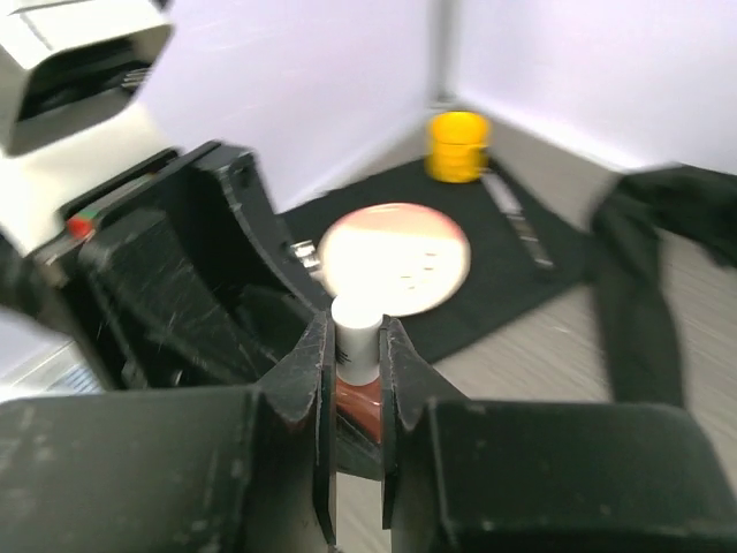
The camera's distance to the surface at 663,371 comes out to 487 mm.
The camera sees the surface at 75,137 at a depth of 129 mm.
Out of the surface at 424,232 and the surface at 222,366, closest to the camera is the surface at 222,366.
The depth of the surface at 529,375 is 548 mm.
